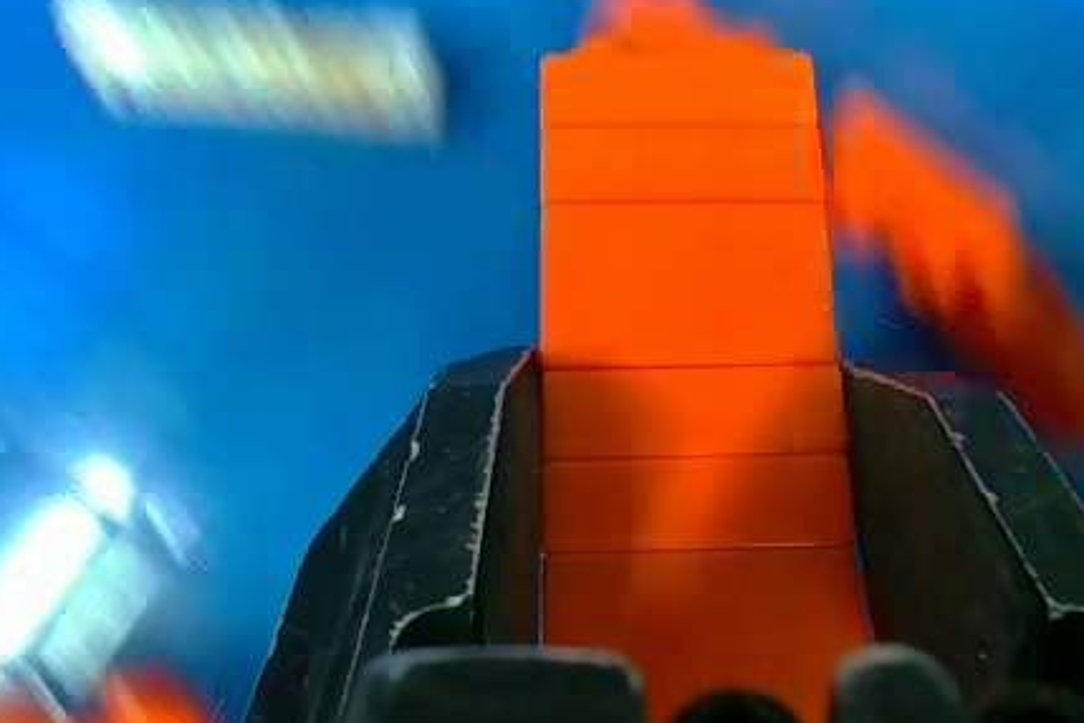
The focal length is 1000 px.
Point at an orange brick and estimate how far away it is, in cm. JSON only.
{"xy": [688, 307], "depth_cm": 10.6}
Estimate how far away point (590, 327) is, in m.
0.105
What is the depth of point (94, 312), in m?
0.135
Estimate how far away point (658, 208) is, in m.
0.111
